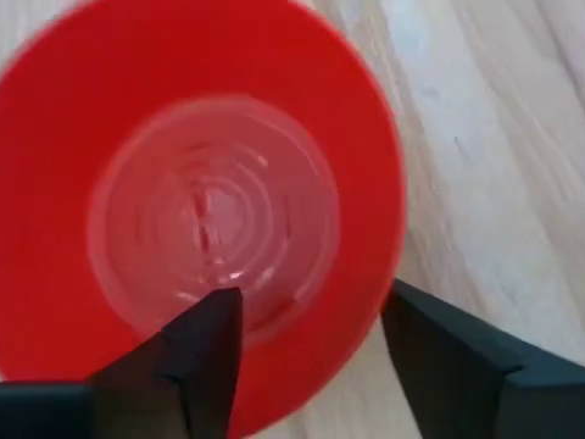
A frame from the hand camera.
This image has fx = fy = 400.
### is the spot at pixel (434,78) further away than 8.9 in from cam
nope

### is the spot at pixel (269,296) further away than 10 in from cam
nope

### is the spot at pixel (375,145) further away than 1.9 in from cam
yep

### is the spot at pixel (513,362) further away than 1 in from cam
yep

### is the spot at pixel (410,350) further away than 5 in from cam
nope

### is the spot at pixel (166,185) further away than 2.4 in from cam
yep

